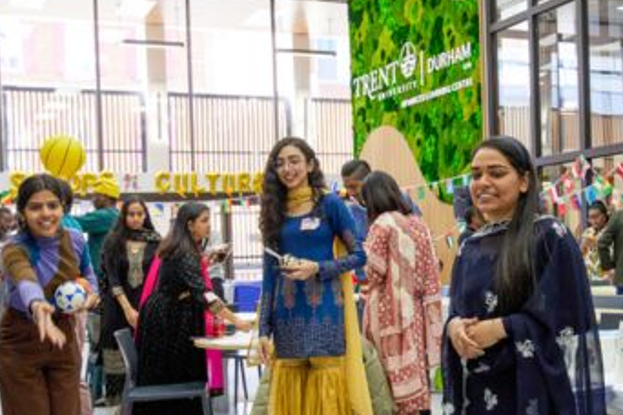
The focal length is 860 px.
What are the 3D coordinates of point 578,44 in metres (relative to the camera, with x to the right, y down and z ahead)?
(2.82, -1.72, 9.37)

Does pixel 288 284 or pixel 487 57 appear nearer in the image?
pixel 288 284

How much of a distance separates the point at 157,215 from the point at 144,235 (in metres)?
5.62

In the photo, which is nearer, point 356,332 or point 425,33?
point 356,332

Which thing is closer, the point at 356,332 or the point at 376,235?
the point at 356,332

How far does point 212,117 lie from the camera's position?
80.7 feet

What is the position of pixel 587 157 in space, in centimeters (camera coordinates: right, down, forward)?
(284, -51, 909)

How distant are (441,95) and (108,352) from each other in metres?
6.93

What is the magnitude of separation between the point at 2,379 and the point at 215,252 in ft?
12.9

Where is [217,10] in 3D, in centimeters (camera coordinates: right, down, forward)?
(-142, -297, 1312)

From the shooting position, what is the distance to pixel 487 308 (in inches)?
87.2

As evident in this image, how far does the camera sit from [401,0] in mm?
12002

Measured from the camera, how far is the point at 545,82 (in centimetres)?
988

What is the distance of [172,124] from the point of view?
1339 cm

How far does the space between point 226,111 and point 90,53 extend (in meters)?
12.7

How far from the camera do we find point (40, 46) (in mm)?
16407

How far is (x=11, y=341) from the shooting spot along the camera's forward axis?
301 centimetres

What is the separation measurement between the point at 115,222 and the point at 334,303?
2.44 metres

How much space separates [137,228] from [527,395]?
362cm

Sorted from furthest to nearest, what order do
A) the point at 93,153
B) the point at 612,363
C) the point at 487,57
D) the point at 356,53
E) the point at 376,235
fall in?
the point at 93,153 > the point at 356,53 > the point at 487,57 > the point at 376,235 > the point at 612,363

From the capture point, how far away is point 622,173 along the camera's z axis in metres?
7.99

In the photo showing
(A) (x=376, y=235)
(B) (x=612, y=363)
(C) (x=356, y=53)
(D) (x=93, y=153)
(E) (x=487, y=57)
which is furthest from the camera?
(D) (x=93, y=153)

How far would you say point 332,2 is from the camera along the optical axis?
1344cm
